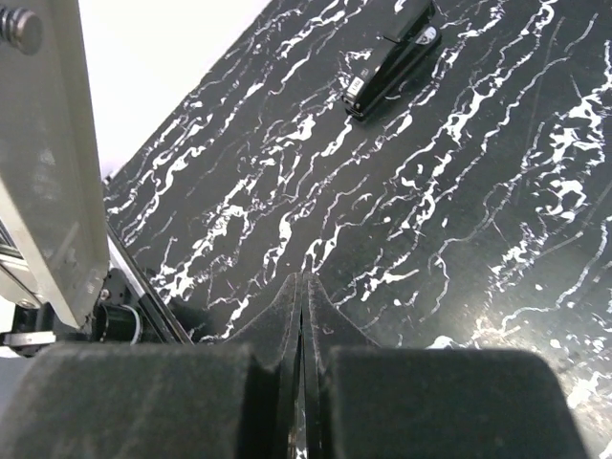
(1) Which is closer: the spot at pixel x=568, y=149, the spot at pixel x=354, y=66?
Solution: the spot at pixel x=568, y=149
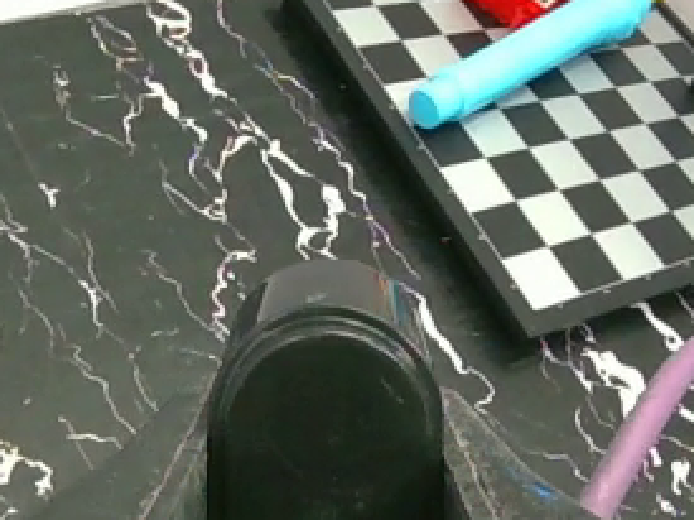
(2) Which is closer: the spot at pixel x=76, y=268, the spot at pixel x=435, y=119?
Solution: the spot at pixel x=76, y=268
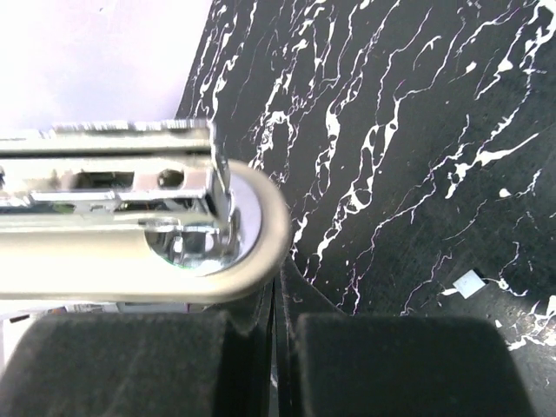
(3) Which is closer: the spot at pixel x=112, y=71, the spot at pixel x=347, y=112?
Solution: the spot at pixel x=347, y=112
